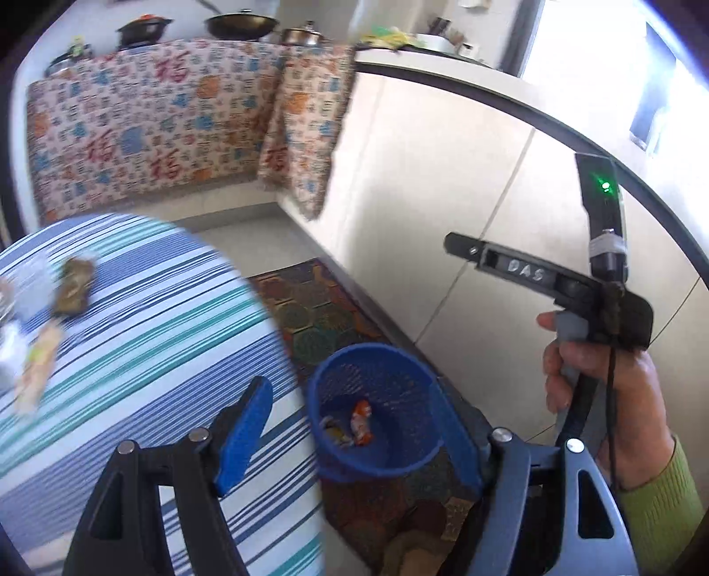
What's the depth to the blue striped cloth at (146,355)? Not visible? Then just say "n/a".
17.0cm

